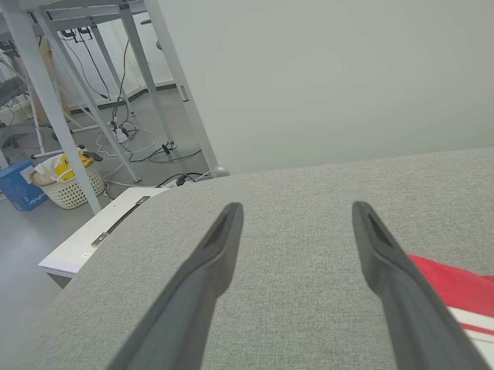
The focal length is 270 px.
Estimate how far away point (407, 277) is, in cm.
7.4
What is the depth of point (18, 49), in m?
0.75
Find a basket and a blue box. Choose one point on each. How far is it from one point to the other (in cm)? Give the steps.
Basket: pixel (63, 191), depth: about 122.4 cm
Blue box: pixel (23, 192), depth: about 132.3 cm
Difference across the image: about 30.2 cm
Depth difference = 132.3 - 122.4 = 9.9 cm
Total distance = sqrt(difference across the image^2 + depth difference^2) = sqrt(30.2^2 + 9.9^2) = 31.8 cm
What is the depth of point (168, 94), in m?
2.76
